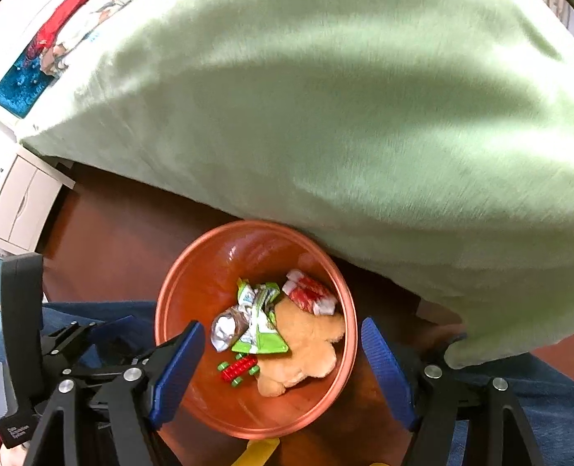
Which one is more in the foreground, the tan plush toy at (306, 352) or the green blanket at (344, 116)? green blanket
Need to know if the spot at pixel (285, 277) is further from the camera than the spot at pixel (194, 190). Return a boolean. true
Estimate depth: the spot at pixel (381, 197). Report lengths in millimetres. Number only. 118
